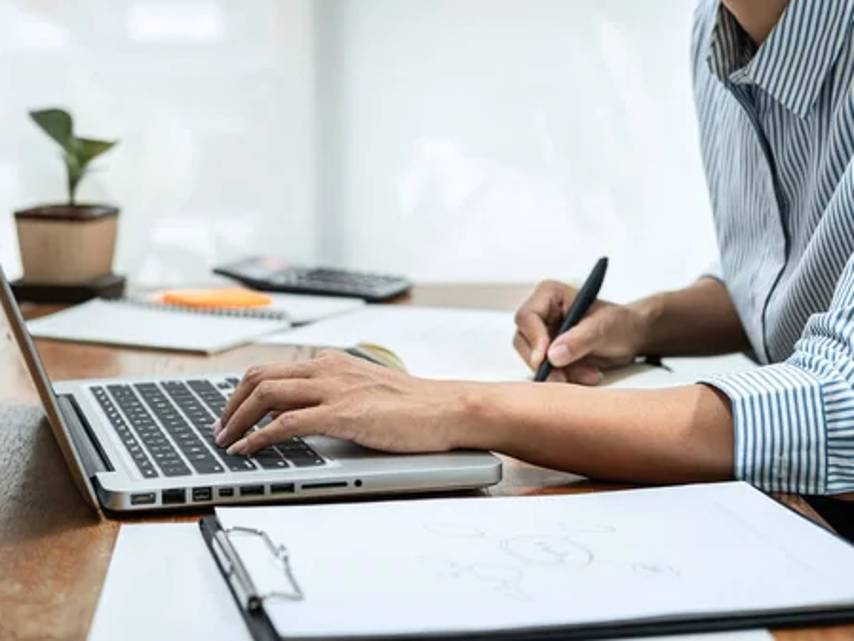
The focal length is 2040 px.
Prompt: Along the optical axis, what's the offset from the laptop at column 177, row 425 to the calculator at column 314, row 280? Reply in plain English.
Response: Around 0.61 m deeper.

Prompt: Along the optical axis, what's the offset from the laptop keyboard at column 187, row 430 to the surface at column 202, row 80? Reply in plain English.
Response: Around 0.93 m deeper.

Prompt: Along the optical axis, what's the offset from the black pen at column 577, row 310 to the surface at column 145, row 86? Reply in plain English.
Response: Around 0.67 m deeper.

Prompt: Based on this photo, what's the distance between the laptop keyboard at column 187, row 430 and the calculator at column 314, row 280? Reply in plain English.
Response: Around 0.64 m, point to point.

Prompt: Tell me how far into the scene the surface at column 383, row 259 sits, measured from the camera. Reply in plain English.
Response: I'd estimate 2.23 m.

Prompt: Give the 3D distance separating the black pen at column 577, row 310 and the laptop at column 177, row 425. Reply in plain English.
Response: Close to 0.35 m.

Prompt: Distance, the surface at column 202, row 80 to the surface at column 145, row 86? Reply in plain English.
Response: Somewhere around 0.06 m.

